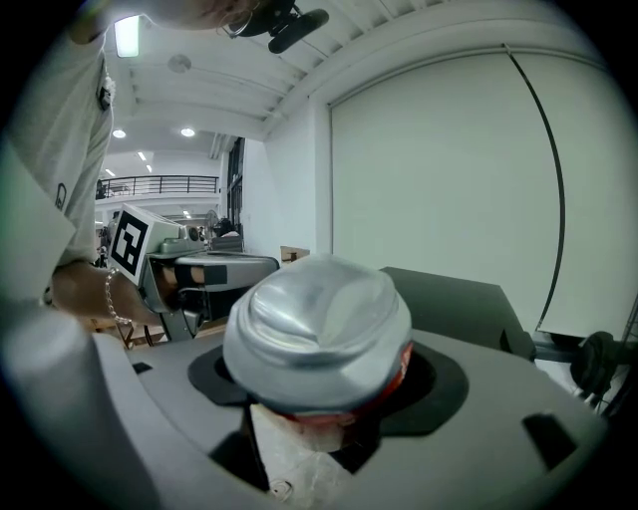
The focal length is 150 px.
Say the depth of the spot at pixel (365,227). 1.22 m.
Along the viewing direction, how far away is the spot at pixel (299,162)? 1.41 m.
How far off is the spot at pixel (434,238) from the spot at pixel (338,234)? 0.82 m.
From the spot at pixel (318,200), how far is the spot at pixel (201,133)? 5.95 m.
